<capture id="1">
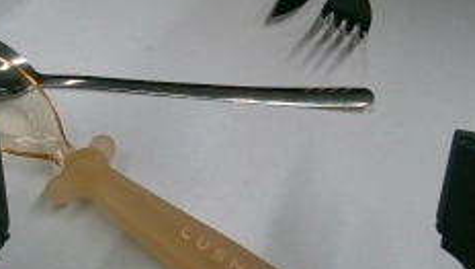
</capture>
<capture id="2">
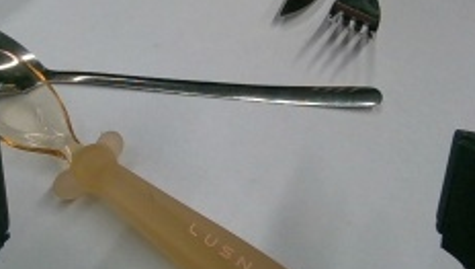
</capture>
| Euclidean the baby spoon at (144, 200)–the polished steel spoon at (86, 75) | 6.4 cm |
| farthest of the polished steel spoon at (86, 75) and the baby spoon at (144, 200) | the polished steel spoon |
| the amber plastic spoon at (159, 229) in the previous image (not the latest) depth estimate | 12.5 cm |
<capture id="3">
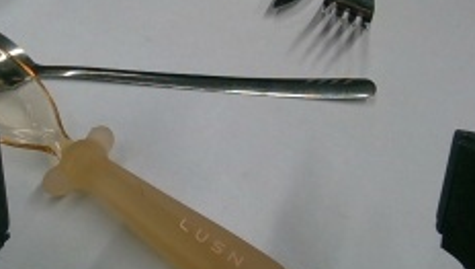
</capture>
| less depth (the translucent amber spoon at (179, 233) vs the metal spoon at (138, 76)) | the translucent amber spoon |
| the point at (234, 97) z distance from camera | 17.6 cm |
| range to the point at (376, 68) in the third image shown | 20.4 cm |
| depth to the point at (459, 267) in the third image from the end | 15.7 cm |
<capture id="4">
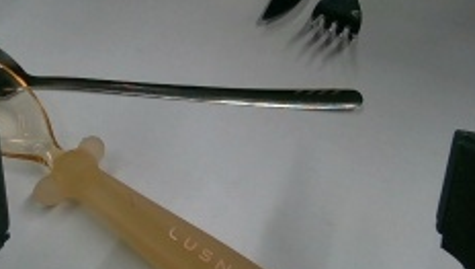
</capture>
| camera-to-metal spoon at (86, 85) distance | 16.8 cm |
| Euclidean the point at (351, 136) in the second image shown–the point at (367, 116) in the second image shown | 1.5 cm |
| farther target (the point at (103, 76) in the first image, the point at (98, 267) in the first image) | the point at (103, 76) in the first image |
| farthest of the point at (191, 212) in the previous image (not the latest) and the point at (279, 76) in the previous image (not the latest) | the point at (279, 76) in the previous image (not the latest) |
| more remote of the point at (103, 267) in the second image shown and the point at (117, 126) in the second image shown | the point at (117, 126) in the second image shown |
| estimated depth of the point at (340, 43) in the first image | 21.6 cm |
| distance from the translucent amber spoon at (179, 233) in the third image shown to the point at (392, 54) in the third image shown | 14.0 cm |
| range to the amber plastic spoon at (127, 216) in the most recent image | 12.8 cm |
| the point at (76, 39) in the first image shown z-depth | 18.0 cm |
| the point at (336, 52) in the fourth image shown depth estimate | 21.6 cm |
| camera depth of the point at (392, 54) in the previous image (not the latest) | 21.2 cm |
